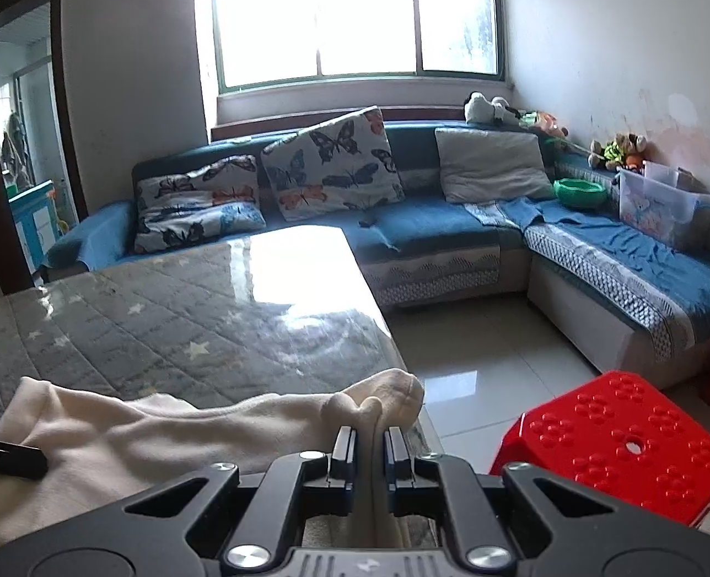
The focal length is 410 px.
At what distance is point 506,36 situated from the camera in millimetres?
2453

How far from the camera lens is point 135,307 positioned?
0.419 meters

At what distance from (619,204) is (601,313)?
2.435 ft

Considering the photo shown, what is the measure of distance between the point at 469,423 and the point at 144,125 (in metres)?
1.985

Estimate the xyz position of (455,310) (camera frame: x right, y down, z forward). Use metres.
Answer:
(0.398, 0.084, 1.609)

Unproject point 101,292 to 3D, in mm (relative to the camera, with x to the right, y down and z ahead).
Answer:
(-336, -4, 472)

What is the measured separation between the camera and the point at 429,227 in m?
1.544

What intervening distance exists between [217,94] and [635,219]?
2447mm

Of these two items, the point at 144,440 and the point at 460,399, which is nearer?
the point at 144,440

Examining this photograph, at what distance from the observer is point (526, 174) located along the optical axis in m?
1.888

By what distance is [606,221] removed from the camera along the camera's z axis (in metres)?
1.489

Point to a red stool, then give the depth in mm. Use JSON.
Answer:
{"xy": [617, 447], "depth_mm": 411}

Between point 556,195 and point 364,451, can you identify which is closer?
point 364,451

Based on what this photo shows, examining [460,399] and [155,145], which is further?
[155,145]

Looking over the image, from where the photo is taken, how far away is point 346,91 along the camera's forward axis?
2.435 meters

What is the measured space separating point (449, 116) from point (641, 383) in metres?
2.242

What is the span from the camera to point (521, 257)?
1536 mm

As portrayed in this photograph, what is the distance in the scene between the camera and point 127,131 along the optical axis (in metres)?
1.774
